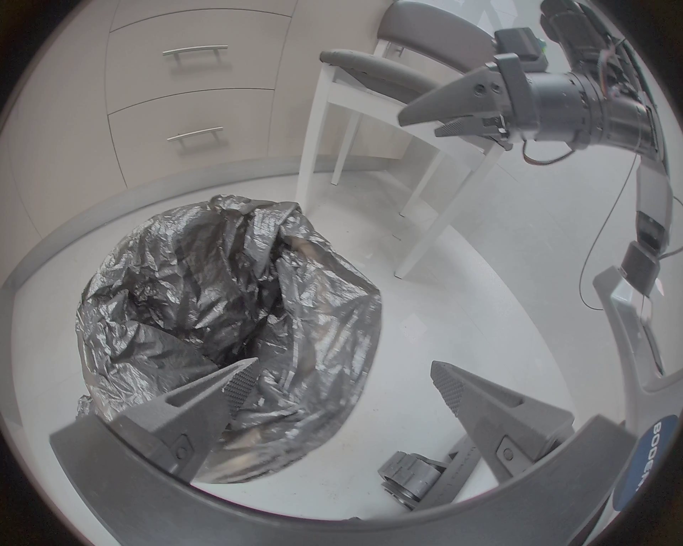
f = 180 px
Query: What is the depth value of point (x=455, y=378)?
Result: 63 mm.
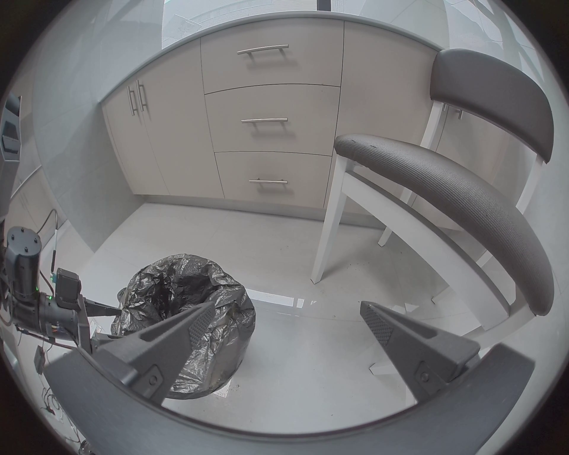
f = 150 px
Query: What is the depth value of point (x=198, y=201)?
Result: 822 mm.
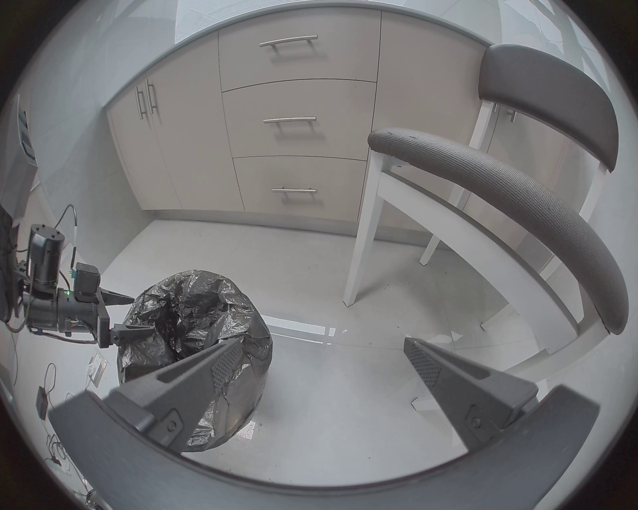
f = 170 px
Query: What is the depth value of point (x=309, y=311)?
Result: 489 mm.
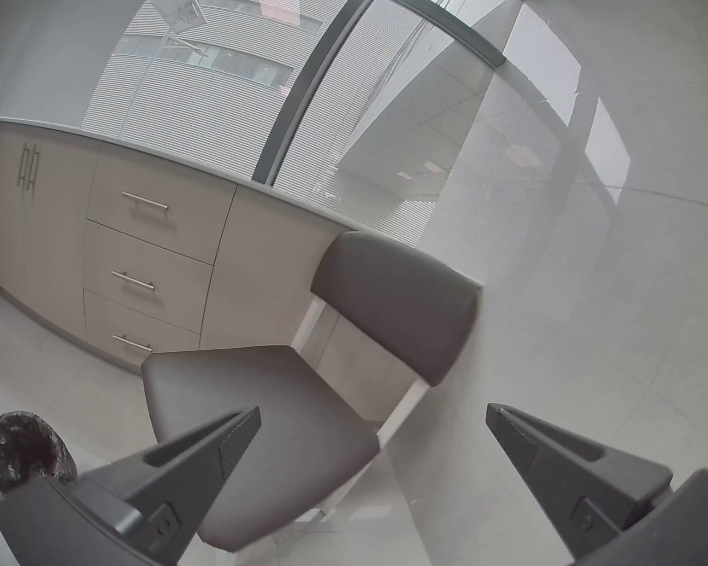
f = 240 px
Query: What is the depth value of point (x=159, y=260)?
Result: 548 mm.
